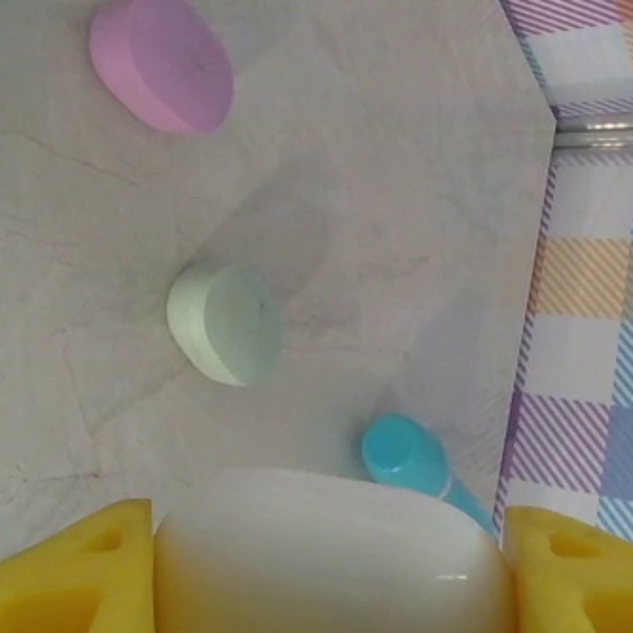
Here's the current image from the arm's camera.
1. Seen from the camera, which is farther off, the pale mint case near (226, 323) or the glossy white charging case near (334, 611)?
The pale mint case.
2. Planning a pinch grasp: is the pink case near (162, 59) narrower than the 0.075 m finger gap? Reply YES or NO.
YES.
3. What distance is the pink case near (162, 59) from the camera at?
Around 0.263 m.
